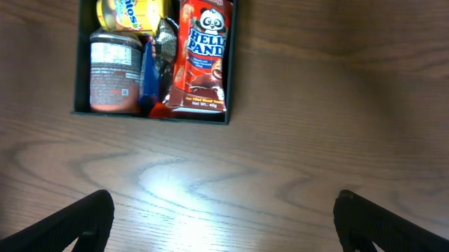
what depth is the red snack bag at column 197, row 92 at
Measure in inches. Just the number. 10.5
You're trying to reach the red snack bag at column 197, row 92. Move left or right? left
